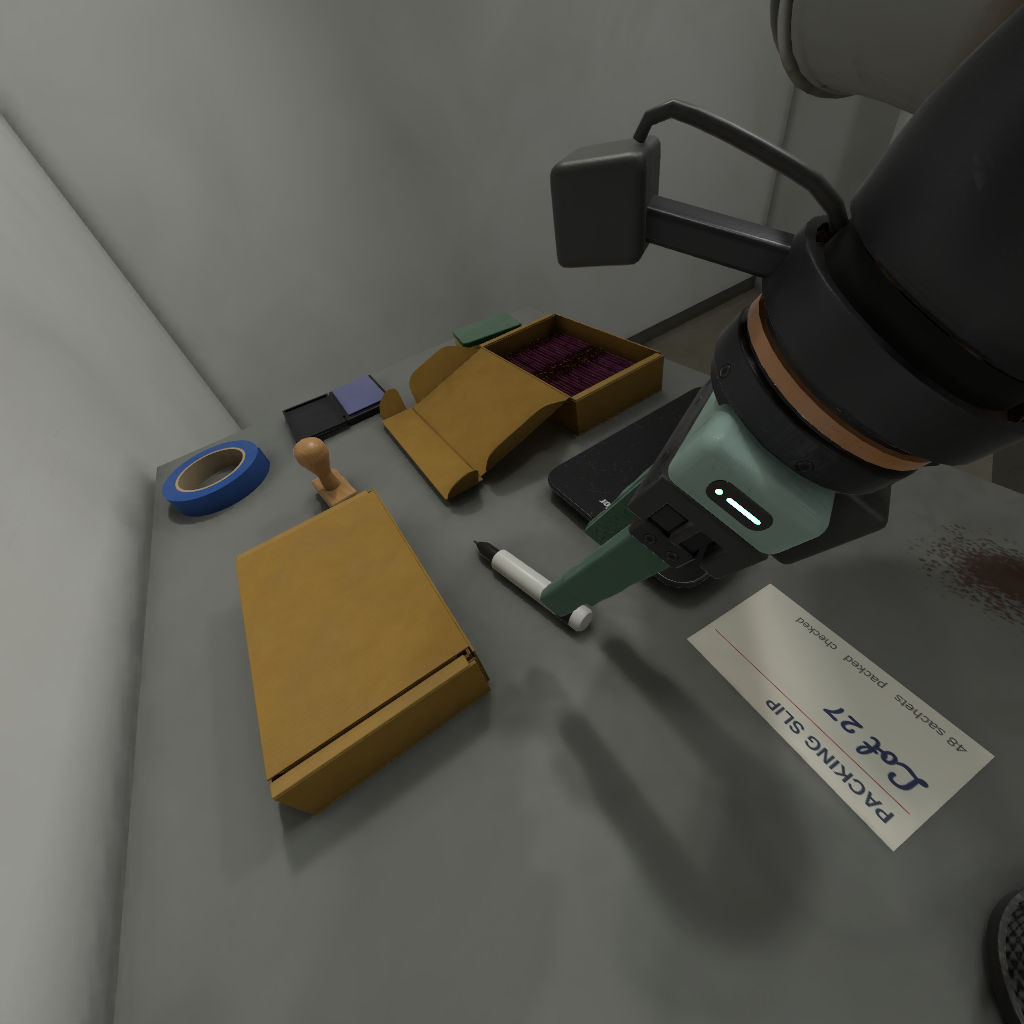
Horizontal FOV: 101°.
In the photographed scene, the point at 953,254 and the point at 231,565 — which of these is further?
the point at 231,565

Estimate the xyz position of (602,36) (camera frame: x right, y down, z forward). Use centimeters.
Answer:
(28.6, -150.3, 133.0)

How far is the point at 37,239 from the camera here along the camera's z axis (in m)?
0.676

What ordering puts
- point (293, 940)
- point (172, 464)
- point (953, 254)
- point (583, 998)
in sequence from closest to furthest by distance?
point (953, 254) < point (583, 998) < point (293, 940) < point (172, 464)

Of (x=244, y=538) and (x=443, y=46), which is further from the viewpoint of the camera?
(x=443, y=46)

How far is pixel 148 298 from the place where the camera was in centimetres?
110.5

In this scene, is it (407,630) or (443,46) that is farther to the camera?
(443,46)

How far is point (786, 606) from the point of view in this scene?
283 mm

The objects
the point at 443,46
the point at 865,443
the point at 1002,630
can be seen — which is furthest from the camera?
the point at 443,46

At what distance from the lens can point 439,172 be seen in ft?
4.249

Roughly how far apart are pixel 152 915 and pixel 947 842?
0.403m

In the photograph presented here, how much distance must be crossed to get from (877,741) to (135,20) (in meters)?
1.637

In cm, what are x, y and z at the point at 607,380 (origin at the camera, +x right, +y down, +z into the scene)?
(10.0, -13.8, 44.2)

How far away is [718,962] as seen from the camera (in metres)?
0.181

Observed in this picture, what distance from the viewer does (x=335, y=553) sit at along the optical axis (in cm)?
33.2

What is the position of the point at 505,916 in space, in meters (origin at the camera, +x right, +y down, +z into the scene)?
(-0.003, 0.195, 0.203)

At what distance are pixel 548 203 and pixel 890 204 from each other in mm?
1788

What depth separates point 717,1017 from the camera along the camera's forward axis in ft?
0.560

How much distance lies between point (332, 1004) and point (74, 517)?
1.471 ft

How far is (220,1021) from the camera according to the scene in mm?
196

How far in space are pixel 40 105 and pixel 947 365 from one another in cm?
154.8

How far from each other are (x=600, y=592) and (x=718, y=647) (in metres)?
0.138

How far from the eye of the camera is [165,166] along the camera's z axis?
1.000m
